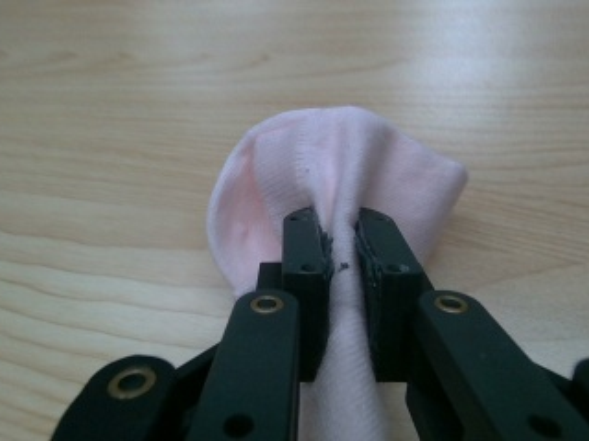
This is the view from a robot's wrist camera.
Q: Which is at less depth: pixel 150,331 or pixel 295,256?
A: Pixel 295,256.
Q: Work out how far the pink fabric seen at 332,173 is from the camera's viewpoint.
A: 9.8 cm.
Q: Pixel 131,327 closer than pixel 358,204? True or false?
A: False.
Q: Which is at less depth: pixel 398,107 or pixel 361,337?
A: Pixel 361,337.
